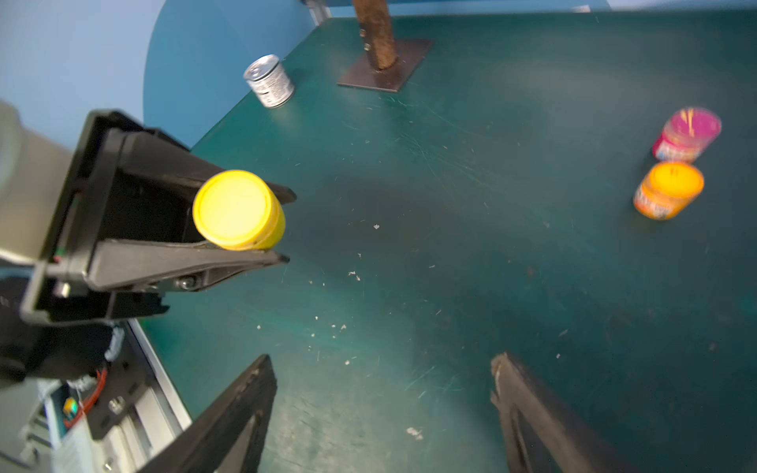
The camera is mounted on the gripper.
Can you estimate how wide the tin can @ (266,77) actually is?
About 7.1 centimetres.
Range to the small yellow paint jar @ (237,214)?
About 11.0 centimetres.
